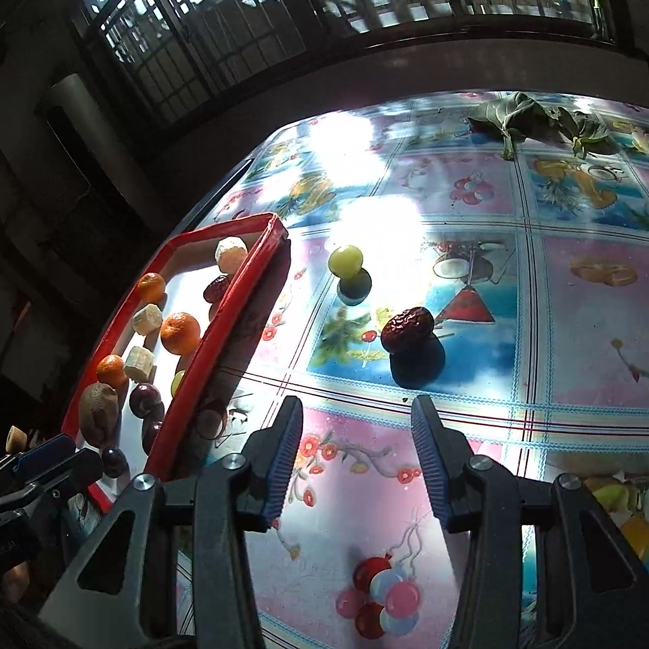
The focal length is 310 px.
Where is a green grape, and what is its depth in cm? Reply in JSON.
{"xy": [346, 261], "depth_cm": 21.3}
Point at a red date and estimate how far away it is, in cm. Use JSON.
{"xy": [410, 327], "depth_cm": 16.3}
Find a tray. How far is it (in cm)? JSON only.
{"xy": [186, 263], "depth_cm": 34.4}
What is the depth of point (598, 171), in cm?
21.1
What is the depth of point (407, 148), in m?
0.332
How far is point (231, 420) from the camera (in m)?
0.186
